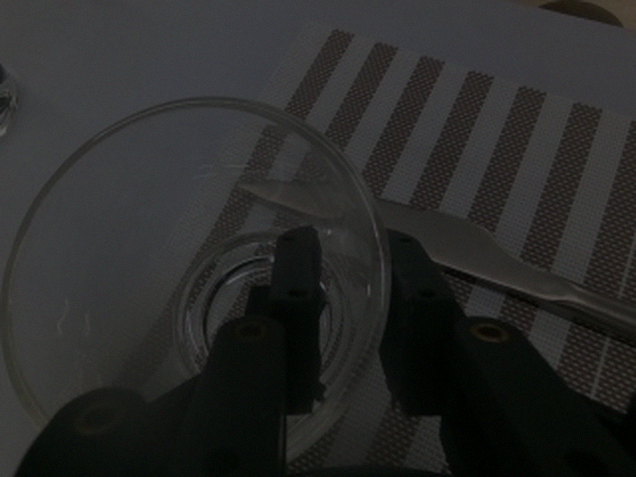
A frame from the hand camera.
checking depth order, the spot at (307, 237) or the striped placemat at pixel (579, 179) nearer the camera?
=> the spot at (307, 237)
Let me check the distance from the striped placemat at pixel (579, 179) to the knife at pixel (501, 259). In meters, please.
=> 0.048 m
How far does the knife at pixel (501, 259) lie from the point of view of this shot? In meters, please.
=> 0.158 m
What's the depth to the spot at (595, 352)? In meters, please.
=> 0.147 m
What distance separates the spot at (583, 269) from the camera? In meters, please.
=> 0.157 m
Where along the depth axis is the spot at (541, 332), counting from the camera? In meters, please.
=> 0.151 m
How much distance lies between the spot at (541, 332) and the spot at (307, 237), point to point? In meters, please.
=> 0.098 m
